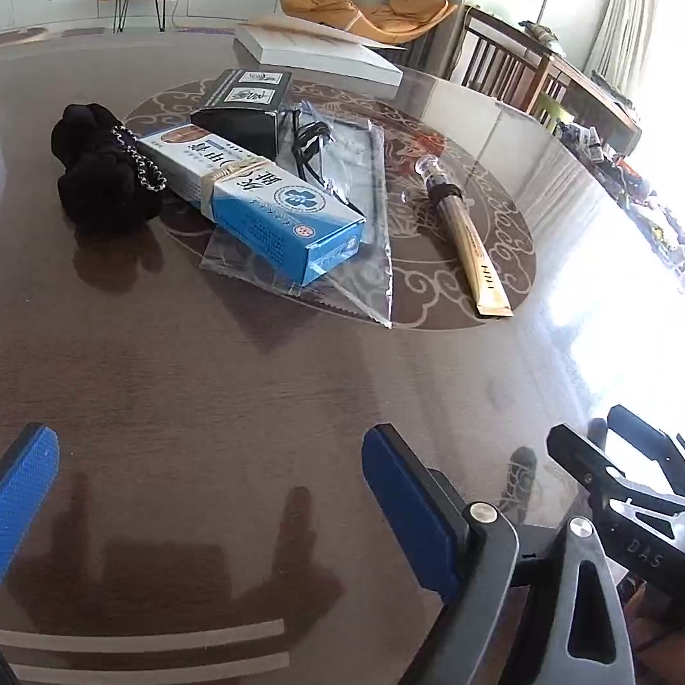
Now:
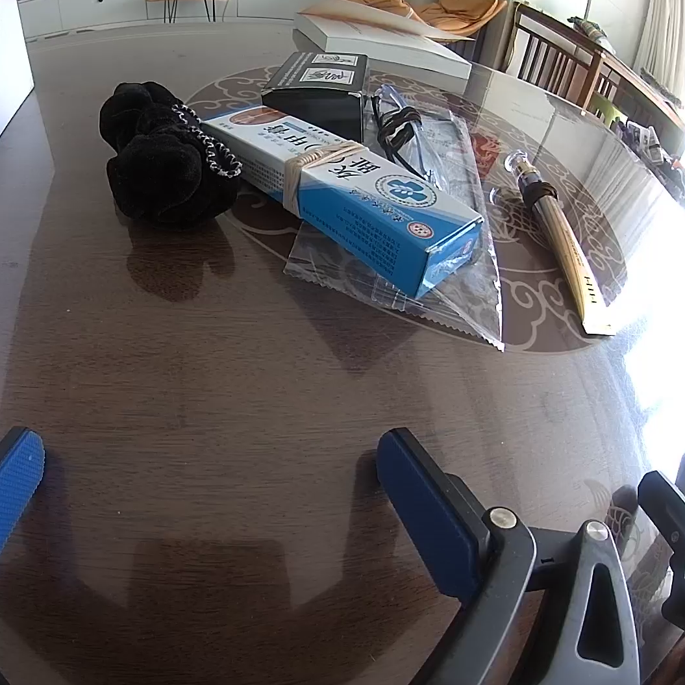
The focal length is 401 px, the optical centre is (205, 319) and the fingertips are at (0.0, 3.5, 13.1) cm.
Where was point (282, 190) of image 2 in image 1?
[200, 200]
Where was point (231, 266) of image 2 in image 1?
[160, 263]
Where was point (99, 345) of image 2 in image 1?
[51, 336]
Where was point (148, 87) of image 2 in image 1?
[92, 109]
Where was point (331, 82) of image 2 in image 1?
[251, 102]
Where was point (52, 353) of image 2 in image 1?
[11, 346]
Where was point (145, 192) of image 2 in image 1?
[88, 204]
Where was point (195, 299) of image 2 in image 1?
[130, 292]
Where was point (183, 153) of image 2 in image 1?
[119, 171]
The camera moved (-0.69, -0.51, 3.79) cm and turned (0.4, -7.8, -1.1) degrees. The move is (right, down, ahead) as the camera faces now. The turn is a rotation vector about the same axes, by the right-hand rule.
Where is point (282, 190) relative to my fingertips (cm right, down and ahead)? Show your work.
Match in image 1: (200, 200)
Lens distortion: too large to triangulate
Depth by eye: about 16.2 cm
Right of the camera: about 3.2 cm
Down from the camera: about -5.5 cm
Offset = (right, down, depth) - fingertips = (3.2, -5.5, 16.2) - (0.0, 3.5, 13.1) = (3.2, -9.0, 3.1) cm
Would the fingertips close on that exact spot? no
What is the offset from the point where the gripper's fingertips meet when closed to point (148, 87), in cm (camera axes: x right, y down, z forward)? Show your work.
Match in image 1: (92, 109)
Lens distortion: significant, but it mostly cancels in the depth
With the camera's turn undone = (92, 109) rotated by (-0.4, 7.8, 1.1) degrees = (153, 117)
Shift in y = 117 - 87 = 30 px
Pixels from centre = 117 - 319 = -202 px
Depth = (focal length * move down - pixels from centre * move ahead) / shift = (401 * (-0.51) - (-202) * 3.79) / 30 = (-204.51 - (-765.58)) / 30 = 561.07 / 30 = 18.7 cm
Right of the camera: about -3.1 cm
Down from the camera: about -12.4 cm
Offset = (right, down, depth) - fingertips = (-3.1, -12.4, 18.7) - (0.0, 3.5, 13.1) = (-3.1, -15.9, 5.6) cm
Would the fingertips close on that exact spot? no
